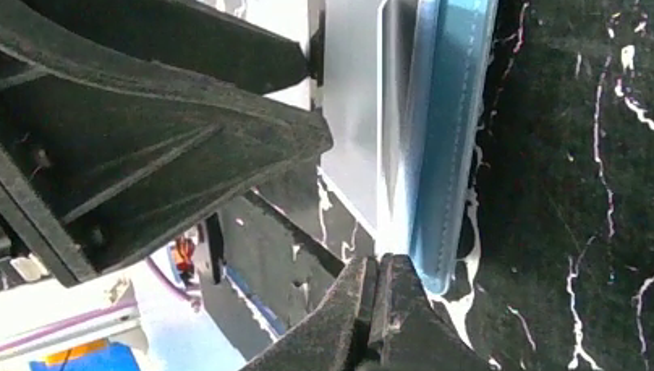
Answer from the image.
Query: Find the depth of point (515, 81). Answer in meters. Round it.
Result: 0.17 meters.
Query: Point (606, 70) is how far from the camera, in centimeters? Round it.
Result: 14 centimeters.
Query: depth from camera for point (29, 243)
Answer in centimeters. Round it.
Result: 20 centimeters.
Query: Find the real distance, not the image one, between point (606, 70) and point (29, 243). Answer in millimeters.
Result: 152 millimeters.
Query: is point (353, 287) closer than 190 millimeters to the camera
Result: Yes.
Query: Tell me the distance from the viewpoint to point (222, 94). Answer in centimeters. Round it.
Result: 20 centimeters.
